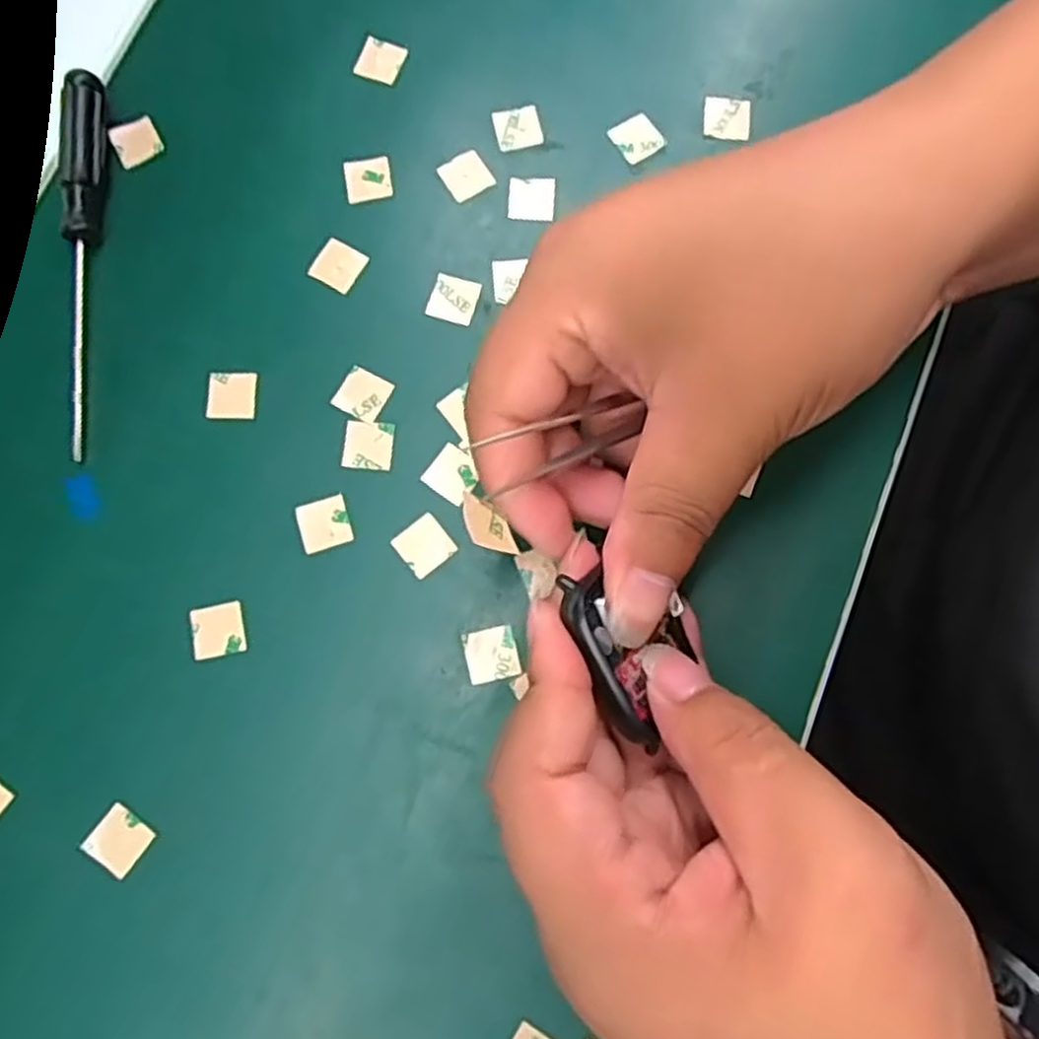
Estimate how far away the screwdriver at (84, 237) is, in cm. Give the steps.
Opposite edges: (81, 68), (81, 463)
Real size across the line of sight ~ 12.9 cm
Size in pixels = 463 - 68 = 395 px
Focal length ~ 790 px
Depth = focal length * real size / size in pixels = 790 * 12.9 / 395 = 25.8 cm
